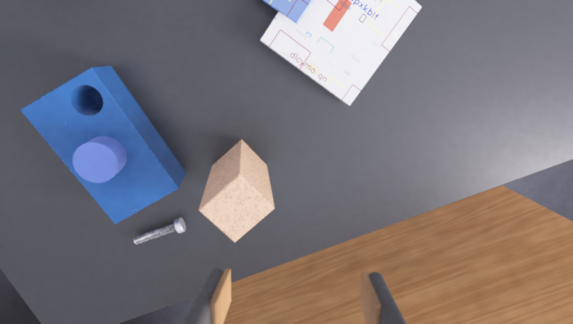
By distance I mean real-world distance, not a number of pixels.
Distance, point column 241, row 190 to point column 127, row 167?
4 in
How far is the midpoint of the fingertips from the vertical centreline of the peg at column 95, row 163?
5 in
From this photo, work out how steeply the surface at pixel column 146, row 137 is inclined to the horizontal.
90°
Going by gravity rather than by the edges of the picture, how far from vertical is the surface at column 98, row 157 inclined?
90°
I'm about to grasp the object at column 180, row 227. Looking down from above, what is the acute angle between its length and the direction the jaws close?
18°
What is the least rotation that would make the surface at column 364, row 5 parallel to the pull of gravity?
90°
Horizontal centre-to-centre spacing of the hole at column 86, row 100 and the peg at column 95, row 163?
2 in
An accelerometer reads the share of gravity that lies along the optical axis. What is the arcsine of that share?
71°
